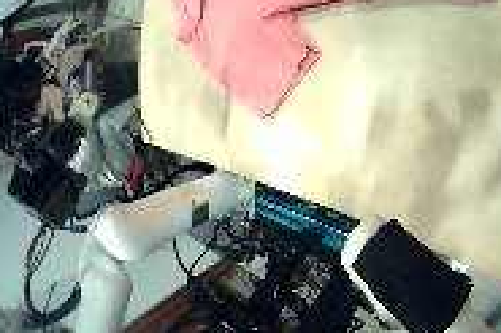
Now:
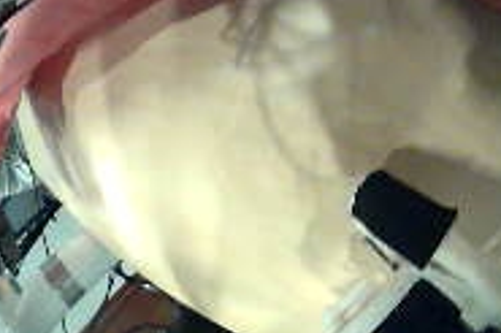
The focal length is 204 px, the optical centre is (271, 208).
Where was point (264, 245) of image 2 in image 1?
[402, 104]
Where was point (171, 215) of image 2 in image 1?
[354, 102]
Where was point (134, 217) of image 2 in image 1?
[317, 116]
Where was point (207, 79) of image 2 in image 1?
[384, 46]
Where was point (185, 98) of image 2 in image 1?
[375, 51]
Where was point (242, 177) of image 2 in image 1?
[395, 75]
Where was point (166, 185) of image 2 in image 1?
[357, 85]
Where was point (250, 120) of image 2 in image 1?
[398, 57]
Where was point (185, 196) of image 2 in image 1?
[367, 88]
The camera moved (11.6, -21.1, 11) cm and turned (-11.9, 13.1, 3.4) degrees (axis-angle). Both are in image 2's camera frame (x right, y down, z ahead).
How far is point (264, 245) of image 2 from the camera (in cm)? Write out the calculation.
Match in image 1: (402, 104)
Lens distortion: too large to triangulate
Depth ≈ 10.8 cm
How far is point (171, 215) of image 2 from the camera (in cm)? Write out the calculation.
Match in image 1: (354, 102)
Lens distortion: too large to triangulate
Depth ≈ 12.8 cm
